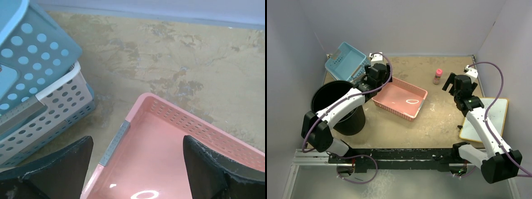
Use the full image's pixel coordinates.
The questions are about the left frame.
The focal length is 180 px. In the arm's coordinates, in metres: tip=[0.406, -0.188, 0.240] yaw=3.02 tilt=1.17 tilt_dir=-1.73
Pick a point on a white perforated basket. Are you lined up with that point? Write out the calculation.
White perforated basket: pixel (50, 113)
Spot straight below the gripper: (131, 158)
Gap right in the picture ≈ -0.116 m
Gap up in the picture ≈ 0.050 m
Picture right, in the arm's axes = (cos(yaw), sin(yaw)) = (cos(3.02), sin(3.02)) = (-0.993, 0.121)
Picture up, in the arm's axes = (-sin(yaw), cos(yaw)) = (-0.121, -0.993)
Move = gap right × picture right + gap up × picture up = -0.116 × (-0.993, 0.121) + 0.050 × (-0.121, -0.993) = (0.109, -0.064) m
New position = tip + move = (0.406, -0.188) + (0.109, -0.064) = (0.515, -0.252) m
Length of the move = √(0.109² + (-0.064)²) = 0.126 m
Lined up (within 0.02 m)? 0.126 ≥ 0.02, so no
